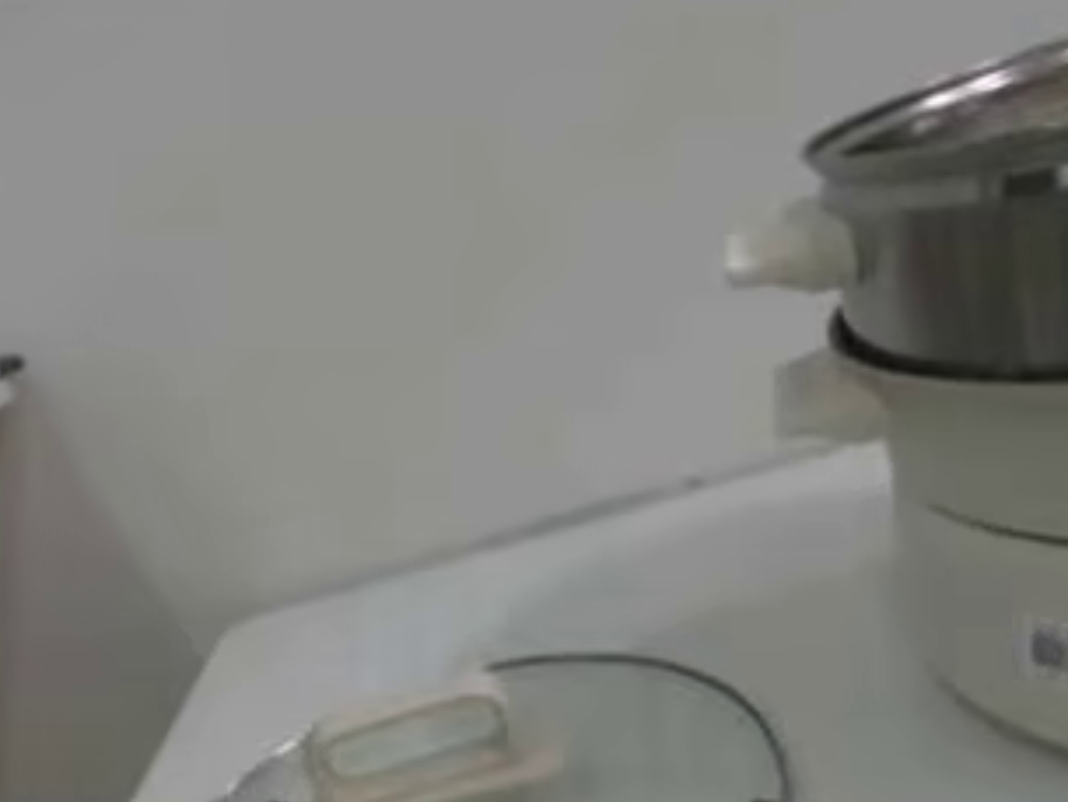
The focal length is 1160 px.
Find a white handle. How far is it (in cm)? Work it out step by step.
Location: (796, 250)
Endpoints: (730, 246), (856, 246)
Size in pixels = 856 − 730 = 126 px
Real size ≈ 4.6 cm
Depth = focal length × real size / size in pixels = 1160 × 4.6 / 126 = 42.3 cm
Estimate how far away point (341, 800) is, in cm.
48.1
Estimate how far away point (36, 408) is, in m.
0.774
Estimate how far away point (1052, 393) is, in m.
0.332
